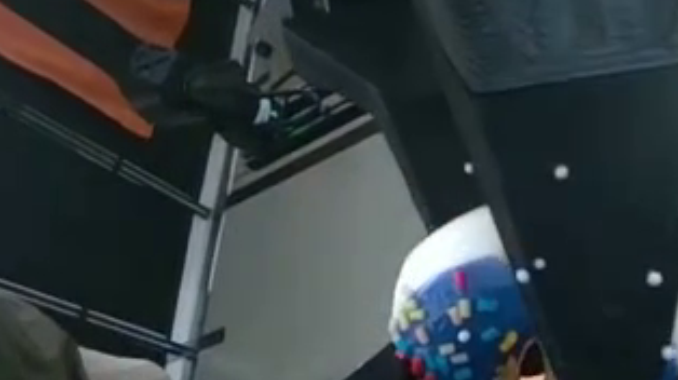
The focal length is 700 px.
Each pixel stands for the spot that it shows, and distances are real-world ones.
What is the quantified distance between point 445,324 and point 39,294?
7.752 ft

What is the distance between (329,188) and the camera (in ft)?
7.579

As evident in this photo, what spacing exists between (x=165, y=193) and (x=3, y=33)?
0.712 metres

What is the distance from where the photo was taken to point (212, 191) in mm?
2880

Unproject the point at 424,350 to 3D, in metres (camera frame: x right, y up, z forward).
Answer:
(0.012, -0.022, 0.093)

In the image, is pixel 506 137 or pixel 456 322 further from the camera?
pixel 456 322

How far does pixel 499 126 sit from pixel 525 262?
1.6 cm

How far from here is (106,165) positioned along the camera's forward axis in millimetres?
2608

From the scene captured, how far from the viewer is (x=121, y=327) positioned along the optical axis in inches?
94.28

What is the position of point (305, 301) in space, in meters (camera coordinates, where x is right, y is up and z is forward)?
(-0.093, -0.335, 2.120)

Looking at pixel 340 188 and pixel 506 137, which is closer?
pixel 506 137

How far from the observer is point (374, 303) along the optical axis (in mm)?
1890

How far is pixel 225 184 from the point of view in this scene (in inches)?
112.82

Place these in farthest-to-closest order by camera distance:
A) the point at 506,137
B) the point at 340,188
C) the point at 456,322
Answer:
1. the point at 340,188
2. the point at 456,322
3. the point at 506,137

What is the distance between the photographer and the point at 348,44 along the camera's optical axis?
13.5 centimetres

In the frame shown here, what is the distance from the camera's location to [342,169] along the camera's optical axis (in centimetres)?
229.5

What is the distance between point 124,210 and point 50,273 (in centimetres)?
36.4

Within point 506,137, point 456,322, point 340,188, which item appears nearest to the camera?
point 506,137

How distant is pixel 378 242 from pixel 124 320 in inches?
37.51

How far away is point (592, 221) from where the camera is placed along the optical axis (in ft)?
0.236

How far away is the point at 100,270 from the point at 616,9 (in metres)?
2.517

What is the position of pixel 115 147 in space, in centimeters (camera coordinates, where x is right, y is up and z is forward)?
(-76.8, 13.8, 266.5)
